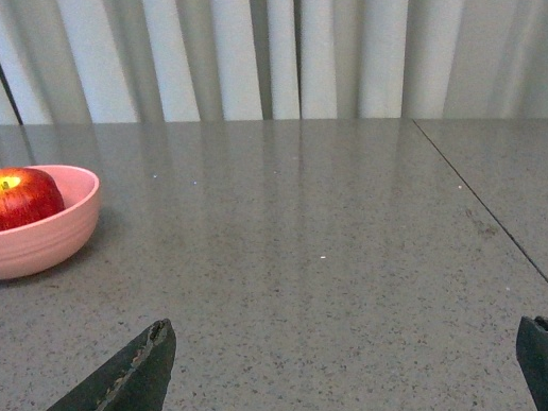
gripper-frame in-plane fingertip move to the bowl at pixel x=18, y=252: Left by 201 mm, then down by 85 mm.
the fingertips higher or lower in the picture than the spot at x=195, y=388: Higher.
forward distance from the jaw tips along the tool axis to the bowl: 166 mm.
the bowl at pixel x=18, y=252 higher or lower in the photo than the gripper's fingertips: Higher.
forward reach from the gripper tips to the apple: 202 mm.
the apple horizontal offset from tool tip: Left by 225 mm.
